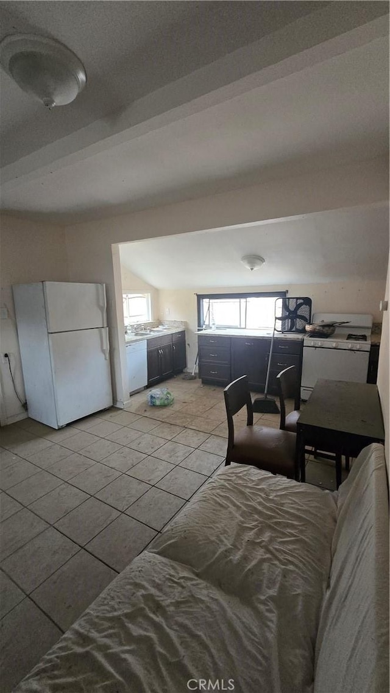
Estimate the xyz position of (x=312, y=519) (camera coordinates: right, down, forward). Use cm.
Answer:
(52, 77, 126)

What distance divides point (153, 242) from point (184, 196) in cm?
130

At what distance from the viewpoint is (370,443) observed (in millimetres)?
1467

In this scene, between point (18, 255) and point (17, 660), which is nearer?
point (17, 660)

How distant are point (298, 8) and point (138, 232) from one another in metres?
2.49

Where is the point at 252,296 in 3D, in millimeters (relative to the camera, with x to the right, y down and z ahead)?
(945, -815, 4656)

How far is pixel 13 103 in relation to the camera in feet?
4.75

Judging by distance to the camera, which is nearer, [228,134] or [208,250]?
[228,134]

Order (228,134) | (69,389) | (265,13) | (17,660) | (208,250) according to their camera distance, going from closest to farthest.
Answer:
(265,13), (17,660), (228,134), (69,389), (208,250)

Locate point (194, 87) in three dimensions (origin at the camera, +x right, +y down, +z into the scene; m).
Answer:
(0.00, -1.07, 1.18)

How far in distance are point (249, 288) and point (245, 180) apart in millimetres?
2347

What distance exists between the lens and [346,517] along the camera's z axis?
116 centimetres

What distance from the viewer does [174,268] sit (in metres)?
4.55

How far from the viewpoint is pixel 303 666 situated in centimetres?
79

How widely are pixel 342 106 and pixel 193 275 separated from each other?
328cm

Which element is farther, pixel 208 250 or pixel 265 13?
pixel 208 250

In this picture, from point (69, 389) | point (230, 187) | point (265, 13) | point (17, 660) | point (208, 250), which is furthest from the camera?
point (208, 250)

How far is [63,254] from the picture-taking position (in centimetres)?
383

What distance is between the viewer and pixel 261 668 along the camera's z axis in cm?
78

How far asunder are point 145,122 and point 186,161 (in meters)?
0.73

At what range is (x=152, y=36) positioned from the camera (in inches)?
42.5

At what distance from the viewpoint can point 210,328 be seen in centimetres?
509

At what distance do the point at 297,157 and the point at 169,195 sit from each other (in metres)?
1.19
